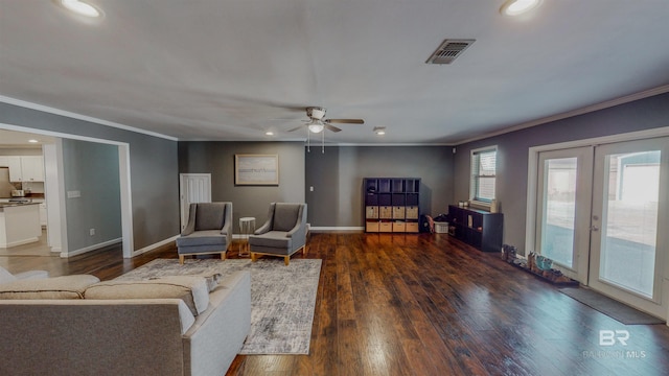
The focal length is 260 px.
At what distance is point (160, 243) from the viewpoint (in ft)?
18.6

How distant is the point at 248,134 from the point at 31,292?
429 centimetres

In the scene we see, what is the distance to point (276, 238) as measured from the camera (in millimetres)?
4496

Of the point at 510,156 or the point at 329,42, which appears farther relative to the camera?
the point at 510,156

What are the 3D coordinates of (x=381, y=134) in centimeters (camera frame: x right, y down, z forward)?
(97, -112, 549)

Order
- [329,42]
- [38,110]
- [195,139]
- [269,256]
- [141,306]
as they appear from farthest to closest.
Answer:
1. [195,139]
2. [269,256]
3. [38,110]
4. [329,42]
5. [141,306]

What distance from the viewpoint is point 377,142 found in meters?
6.85

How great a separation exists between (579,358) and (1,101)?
627 centimetres

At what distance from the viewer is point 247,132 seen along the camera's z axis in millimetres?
5254

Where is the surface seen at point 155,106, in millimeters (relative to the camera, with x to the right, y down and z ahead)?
(-2281, -1044, 3352)

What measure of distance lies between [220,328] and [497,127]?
17.3 ft

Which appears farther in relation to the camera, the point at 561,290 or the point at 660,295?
the point at 561,290

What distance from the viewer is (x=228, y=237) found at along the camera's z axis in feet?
16.0

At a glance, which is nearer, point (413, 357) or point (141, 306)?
point (141, 306)

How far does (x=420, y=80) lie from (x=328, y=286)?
8.99 ft

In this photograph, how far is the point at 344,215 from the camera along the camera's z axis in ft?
23.7

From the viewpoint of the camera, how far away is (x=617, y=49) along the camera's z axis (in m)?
1.88

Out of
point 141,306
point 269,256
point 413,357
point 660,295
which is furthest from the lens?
point 269,256

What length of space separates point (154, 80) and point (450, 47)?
2.58m

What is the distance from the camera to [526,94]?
2885mm

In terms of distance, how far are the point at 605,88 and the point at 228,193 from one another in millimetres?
6578

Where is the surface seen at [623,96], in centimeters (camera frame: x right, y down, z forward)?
(323, -102, 295)

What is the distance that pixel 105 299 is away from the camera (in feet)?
5.12
